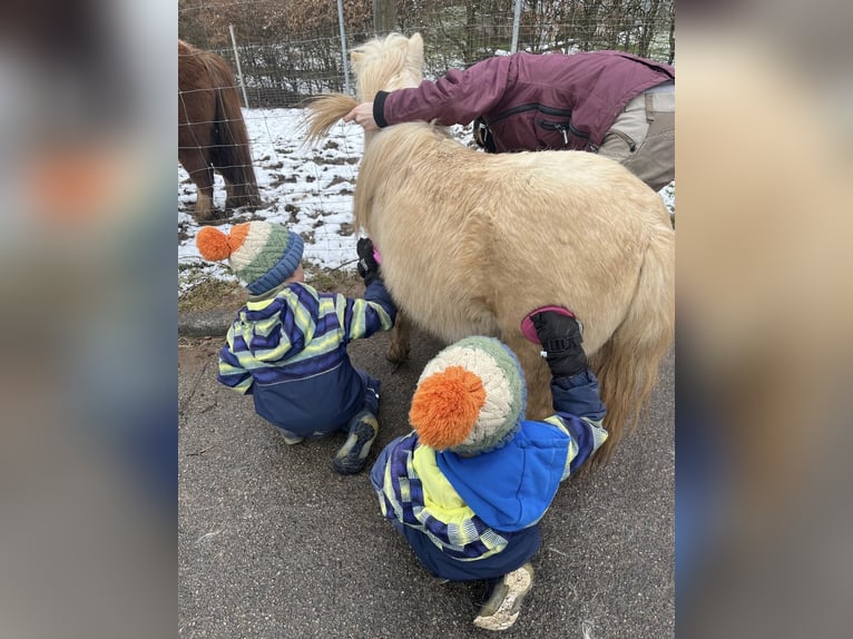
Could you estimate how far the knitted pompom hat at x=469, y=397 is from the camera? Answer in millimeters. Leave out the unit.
868
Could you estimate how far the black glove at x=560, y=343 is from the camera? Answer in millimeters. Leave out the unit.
1155
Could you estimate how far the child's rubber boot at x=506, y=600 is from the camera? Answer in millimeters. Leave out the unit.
1204
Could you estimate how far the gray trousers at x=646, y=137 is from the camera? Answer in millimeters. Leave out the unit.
1477
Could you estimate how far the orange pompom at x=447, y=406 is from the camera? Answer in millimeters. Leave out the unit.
856
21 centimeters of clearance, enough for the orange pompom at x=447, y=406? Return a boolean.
true
